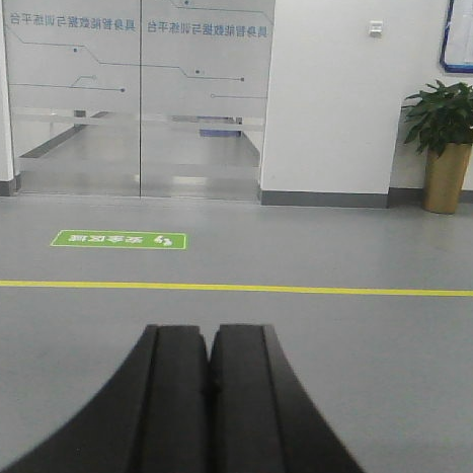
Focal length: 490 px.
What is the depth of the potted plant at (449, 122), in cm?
345.7
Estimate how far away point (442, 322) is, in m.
2.10
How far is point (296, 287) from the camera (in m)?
2.37
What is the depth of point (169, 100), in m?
3.55
